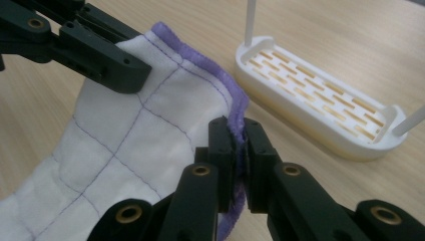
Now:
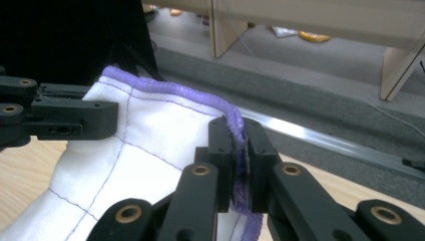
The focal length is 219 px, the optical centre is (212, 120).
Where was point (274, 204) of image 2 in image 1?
on the gripper
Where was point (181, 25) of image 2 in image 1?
out of view
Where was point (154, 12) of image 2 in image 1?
out of view
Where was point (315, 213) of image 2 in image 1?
on the gripper
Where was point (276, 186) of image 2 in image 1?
on the gripper
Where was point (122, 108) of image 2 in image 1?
moved
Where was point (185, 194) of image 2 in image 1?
on the gripper
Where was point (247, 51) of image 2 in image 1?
out of view
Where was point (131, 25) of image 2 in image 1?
out of view
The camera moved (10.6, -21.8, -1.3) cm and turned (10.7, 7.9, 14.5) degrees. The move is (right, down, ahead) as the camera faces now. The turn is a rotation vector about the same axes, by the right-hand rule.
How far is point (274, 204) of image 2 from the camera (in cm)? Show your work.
In image 1: it moves with the camera, so can't triangulate
Estimated depth ≈ 7.4 cm
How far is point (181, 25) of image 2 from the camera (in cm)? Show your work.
In image 1: out of view, so can't triangulate
Estimated depth ≈ 215.5 cm
